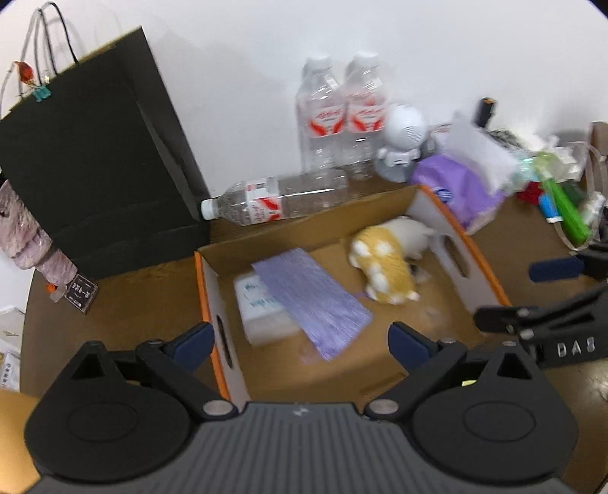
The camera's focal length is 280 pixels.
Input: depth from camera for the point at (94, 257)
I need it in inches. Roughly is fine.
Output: 15in.
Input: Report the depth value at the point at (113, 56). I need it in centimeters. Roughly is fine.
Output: 18cm.
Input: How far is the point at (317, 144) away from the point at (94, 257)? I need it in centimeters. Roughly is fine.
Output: 40cm.
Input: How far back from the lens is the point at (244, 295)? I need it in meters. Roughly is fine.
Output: 0.35m.
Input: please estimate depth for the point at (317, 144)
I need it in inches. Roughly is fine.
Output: 16in.
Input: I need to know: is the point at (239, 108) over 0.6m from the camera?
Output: No.
